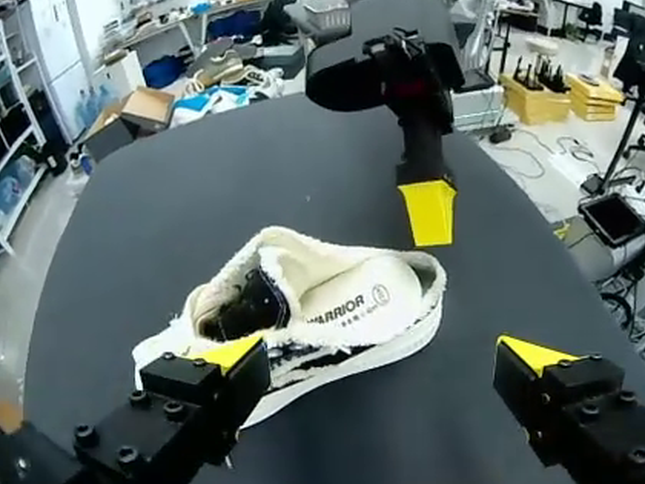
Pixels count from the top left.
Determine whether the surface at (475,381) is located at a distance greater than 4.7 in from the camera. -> yes
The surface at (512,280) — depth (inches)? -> 10.4 in
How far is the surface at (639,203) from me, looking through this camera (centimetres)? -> 75.0 cm
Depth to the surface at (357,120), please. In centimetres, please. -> 48.5 cm
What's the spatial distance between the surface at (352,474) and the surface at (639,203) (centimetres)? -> 128.8 cm
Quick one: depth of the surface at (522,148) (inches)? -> 63.2 in
